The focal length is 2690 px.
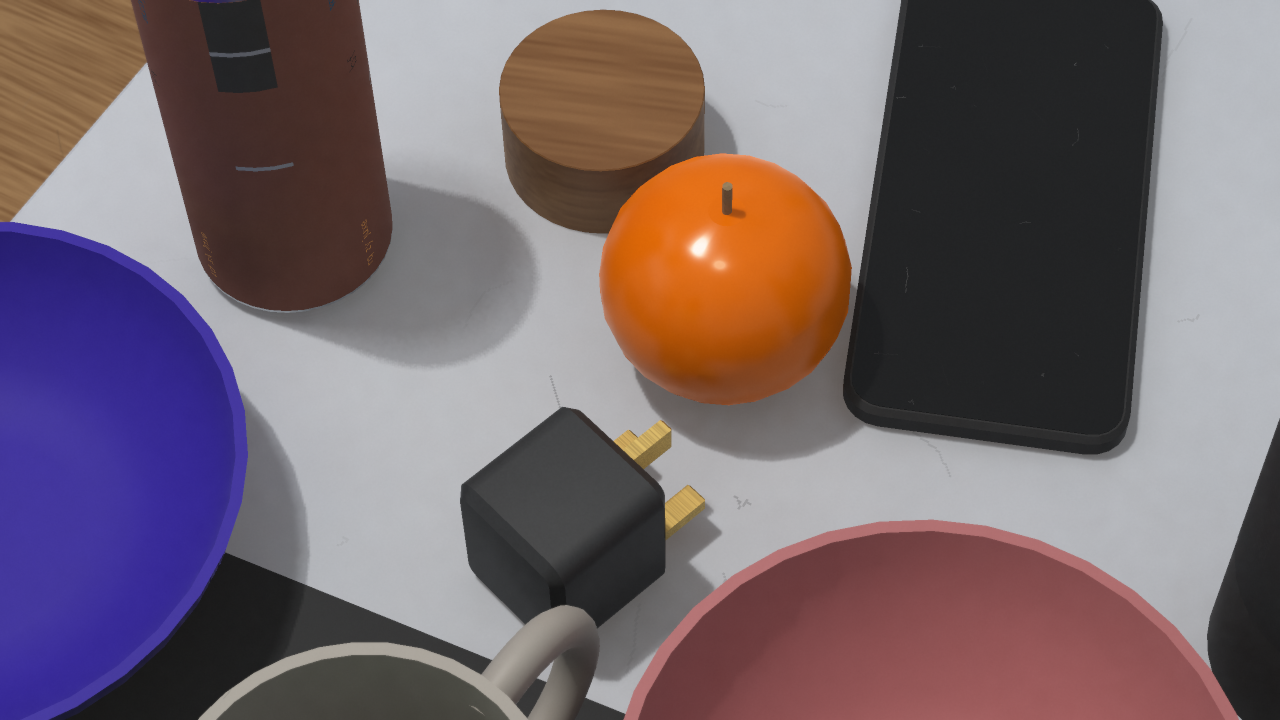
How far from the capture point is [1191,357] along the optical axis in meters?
0.704

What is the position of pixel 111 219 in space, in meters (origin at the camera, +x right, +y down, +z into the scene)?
(-0.144, -0.038, 0.733)

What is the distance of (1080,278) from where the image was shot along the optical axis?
2.323 ft

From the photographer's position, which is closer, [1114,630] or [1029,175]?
[1114,630]

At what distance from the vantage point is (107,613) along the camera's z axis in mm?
660

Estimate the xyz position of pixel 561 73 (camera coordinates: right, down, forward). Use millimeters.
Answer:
(-21, -77, 722)

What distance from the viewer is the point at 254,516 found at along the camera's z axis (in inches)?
26.84

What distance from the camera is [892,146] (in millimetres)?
733

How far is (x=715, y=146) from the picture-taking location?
74.4 centimetres

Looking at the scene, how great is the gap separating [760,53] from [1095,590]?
0.217 metres

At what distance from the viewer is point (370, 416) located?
697 mm

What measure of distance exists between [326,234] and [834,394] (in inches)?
5.42

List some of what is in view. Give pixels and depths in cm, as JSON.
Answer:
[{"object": "cylinder", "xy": [597, 113], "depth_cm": 71.4}]

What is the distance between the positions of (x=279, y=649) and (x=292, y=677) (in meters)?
0.088

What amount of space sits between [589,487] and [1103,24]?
223 mm

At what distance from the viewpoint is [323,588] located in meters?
0.670

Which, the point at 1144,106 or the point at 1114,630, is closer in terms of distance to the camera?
the point at 1114,630

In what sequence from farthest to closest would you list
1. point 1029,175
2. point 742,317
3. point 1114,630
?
point 1029,175 → point 742,317 → point 1114,630
